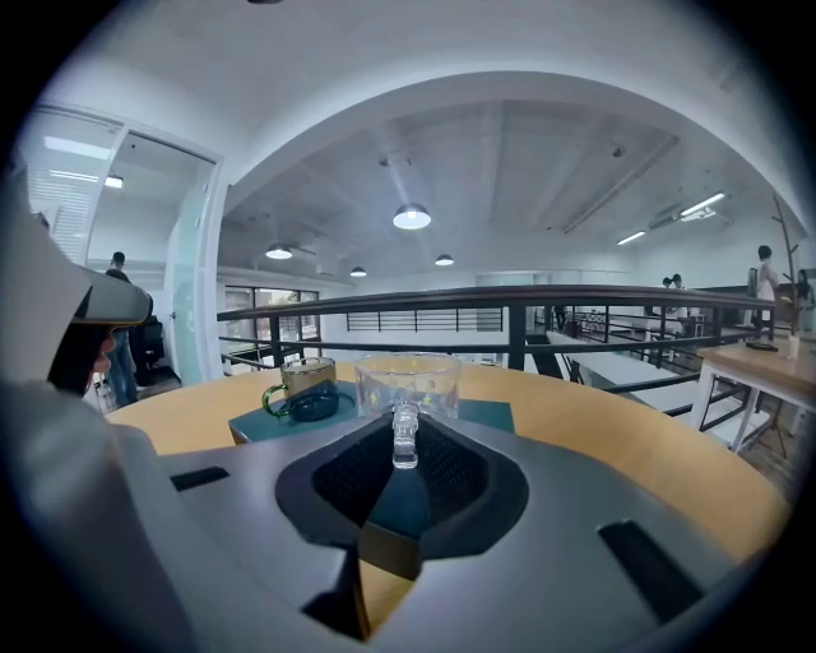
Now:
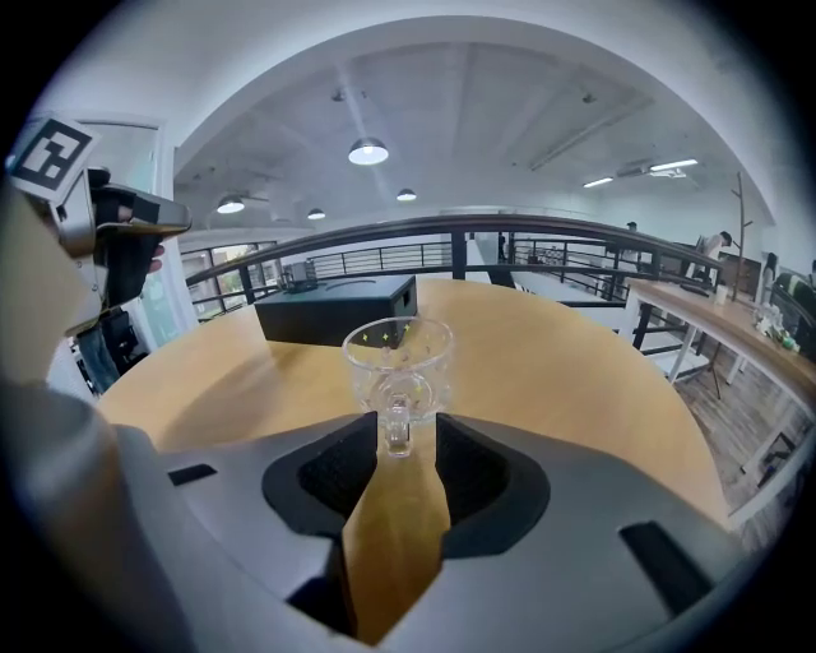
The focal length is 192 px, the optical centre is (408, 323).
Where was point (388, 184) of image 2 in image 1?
[428, 249]
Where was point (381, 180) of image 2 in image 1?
[423, 245]
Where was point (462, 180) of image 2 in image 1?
[498, 246]
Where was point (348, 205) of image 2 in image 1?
[389, 267]
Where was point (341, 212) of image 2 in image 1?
[382, 273]
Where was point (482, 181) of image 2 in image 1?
[518, 247]
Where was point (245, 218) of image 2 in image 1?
[291, 266]
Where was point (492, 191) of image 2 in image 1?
[528, 257]
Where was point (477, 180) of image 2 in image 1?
[513, 246]
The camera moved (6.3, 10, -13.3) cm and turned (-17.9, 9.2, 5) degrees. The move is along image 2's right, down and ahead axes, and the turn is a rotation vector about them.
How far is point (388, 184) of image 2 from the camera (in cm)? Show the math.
Same point in image 1: (428, 249)
Lens distortion: too large to triangulate
Estimated depth ~ 482.8 cm
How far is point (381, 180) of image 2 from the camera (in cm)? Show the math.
Same point in image 1: (423, 245)
Lens distortion: too large to triangulate
Estimated depth ~ 471.7 cm
